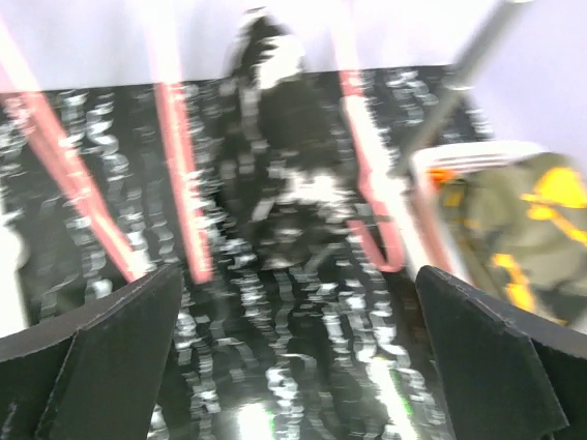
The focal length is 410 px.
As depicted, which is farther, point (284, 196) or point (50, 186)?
point (50, 186)

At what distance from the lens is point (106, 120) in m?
0.64

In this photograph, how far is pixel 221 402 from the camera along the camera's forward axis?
0.50 metres

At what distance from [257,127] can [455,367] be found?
1.160 ft

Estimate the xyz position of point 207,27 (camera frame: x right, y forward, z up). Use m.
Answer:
(-0.132, 0.626, 0.296)

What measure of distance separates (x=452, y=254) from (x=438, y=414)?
0.23 m

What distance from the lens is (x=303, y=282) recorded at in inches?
23.40

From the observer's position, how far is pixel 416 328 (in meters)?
0.60

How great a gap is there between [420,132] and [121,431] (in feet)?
1.75

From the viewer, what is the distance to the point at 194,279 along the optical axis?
56.1 cm

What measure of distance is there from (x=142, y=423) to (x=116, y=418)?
0.059 ft

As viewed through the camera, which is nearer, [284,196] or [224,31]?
[284,196]

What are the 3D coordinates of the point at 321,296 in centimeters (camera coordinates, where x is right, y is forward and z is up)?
(4.1, 59.1, -11.2)

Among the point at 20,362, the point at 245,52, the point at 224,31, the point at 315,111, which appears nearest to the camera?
the point at 20,362

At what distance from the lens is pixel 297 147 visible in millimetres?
386

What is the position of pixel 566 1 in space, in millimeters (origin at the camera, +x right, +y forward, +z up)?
(464, 666, 371)

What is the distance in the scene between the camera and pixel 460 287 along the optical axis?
0.385 feet

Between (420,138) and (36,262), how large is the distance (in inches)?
21.17

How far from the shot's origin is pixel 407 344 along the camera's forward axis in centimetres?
58.7

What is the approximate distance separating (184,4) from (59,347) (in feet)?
2.02

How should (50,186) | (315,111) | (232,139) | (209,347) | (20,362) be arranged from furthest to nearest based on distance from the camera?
1. (50,186)
2. (209,347)
3. (232,139)
4. (315,111)
5. (20,362)

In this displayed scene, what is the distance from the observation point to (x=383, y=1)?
2.241ft

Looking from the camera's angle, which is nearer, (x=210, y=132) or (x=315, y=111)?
(x=315, y=111)
